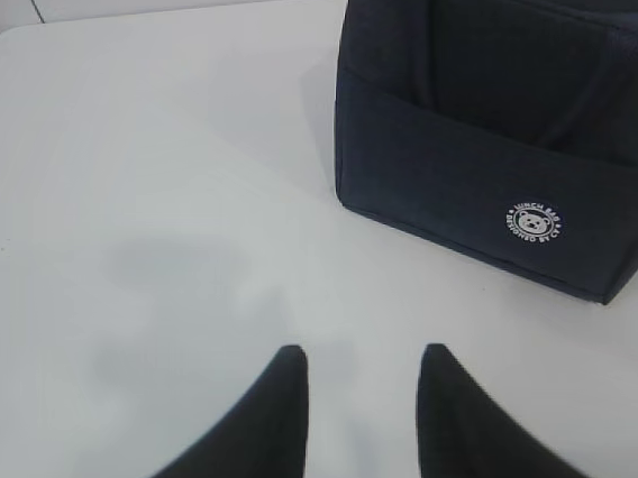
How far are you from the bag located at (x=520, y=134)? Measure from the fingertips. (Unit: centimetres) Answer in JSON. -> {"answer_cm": 21.5}
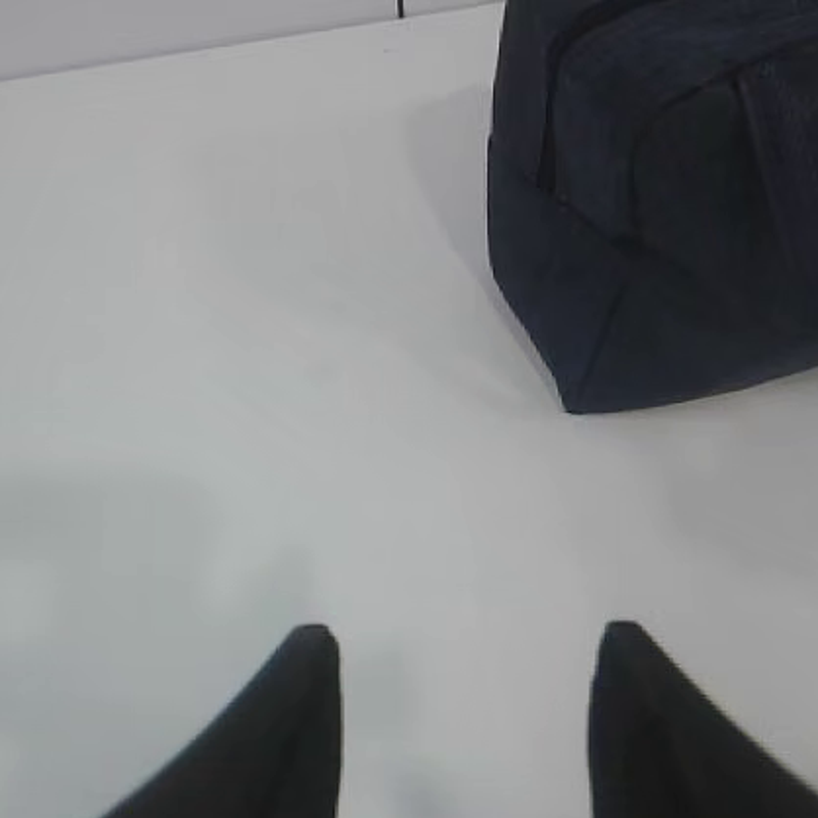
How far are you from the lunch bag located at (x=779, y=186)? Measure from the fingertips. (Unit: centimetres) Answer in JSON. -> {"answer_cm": 25.3}
